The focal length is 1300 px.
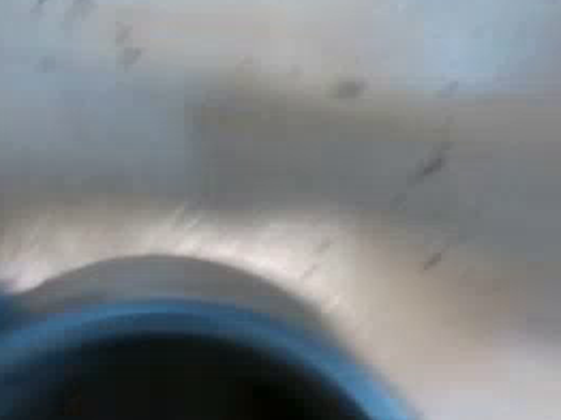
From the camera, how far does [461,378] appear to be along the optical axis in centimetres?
23.2

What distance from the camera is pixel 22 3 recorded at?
0.241 metres

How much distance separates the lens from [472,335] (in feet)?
0.755

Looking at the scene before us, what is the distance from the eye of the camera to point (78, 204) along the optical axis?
24.5 cm

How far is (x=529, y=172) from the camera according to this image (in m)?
0.223

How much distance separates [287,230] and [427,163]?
0.028m

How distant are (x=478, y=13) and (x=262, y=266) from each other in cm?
5.9

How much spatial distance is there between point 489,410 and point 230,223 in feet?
0.182

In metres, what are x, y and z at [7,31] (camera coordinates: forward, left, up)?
(0.243, 0.051, 0.034)

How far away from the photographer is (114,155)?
0.241 metres

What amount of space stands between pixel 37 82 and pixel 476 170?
83 millimetres

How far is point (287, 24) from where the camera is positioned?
0.229 m

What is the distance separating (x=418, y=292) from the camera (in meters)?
0.231

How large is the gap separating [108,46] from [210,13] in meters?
0.021

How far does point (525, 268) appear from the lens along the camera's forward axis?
0.226 metres

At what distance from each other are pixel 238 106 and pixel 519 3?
0.051m

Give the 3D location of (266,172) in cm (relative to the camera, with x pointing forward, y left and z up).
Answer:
(23.5, 0.2, 0.7)

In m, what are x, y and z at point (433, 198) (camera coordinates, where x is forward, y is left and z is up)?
(0.228, -0.026, 0.002)
